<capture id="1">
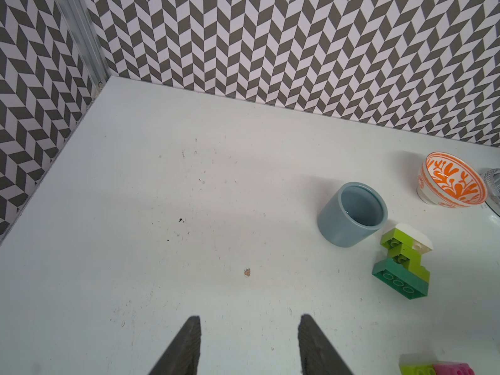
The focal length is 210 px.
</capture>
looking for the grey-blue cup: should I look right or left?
right
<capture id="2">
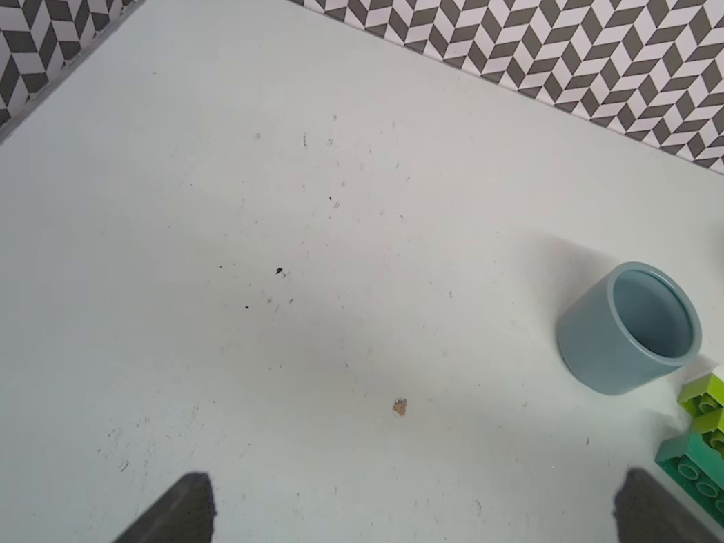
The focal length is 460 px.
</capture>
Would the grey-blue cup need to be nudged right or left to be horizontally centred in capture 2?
left
